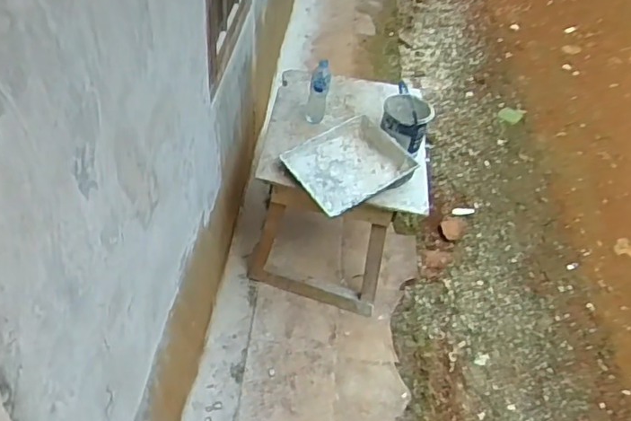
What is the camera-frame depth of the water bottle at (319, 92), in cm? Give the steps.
Opposite edges: (324, 59), (313, 124)
Physical size parallel to the image plane: about 22.3 cm
Size in the image = sqrt((324 - 313)^2 + (124 - 59)^2) = 66 px
Focal length: about 550 px
Distance from the camera = focal length * physical size / size in the image = 550 * 22.3 / 66 = 185.8 cm
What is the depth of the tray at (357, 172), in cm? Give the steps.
Opposite edges: (302, 188), (393, 139)
Physical size parallel to the image plane: about 32.9 cm
Size in the image = sqrt((393 - 302)^2 + (188 - 139)^2) = 103 px
Distance from the camera = focal length * physical size / size in the image = 550 * 32.9 / 103 = 175.7 cm
